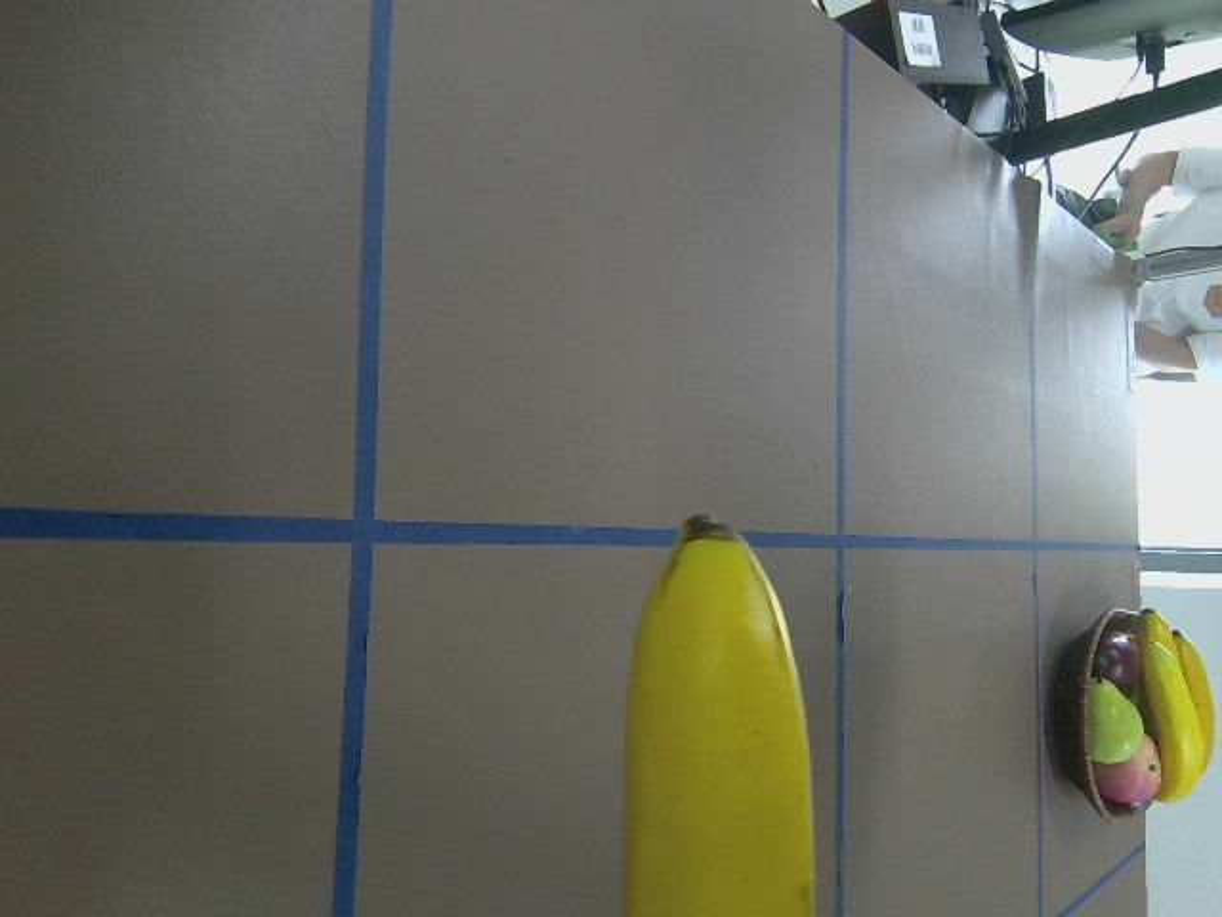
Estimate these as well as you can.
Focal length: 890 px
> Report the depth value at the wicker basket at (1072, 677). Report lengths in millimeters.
945 millimeters
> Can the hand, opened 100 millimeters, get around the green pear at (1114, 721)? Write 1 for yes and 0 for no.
1
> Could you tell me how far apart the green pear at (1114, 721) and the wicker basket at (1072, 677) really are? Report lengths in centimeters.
5.8 centimeters
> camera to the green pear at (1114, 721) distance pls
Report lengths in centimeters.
90.6 centimeters
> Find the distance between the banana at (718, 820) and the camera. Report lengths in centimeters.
16.3 centimeters
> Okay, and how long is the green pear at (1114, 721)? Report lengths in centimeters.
7.8 centimeters
